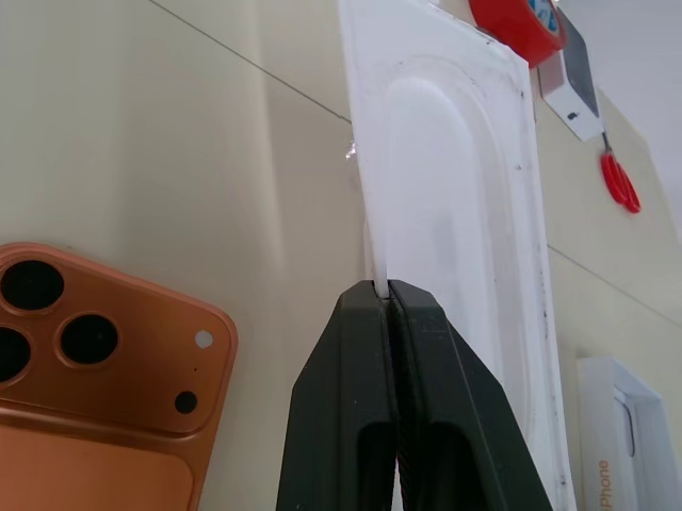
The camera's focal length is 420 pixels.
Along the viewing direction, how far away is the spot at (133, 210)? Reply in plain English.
6.1 inches or so.
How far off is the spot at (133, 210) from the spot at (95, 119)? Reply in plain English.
Just about 1.5 inches.
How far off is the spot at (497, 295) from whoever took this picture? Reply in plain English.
Roughly 6.0 inches from the viewpoint.
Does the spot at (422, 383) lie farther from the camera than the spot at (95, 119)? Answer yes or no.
no
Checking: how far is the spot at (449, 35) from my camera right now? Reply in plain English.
The camera is 6.3 inches from the spot at (449, 35).
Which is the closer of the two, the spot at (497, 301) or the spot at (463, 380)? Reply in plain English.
The spot at (463, 380).
